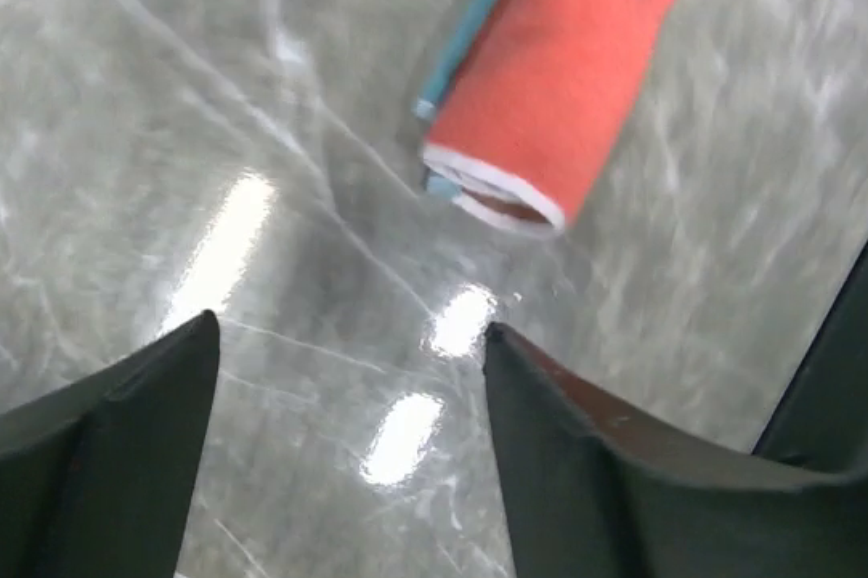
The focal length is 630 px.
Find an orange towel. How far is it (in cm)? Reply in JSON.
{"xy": [527, 127], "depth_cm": 20.7}
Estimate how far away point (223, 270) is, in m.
0.260
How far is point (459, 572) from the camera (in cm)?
27.7
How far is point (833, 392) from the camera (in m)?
0.278
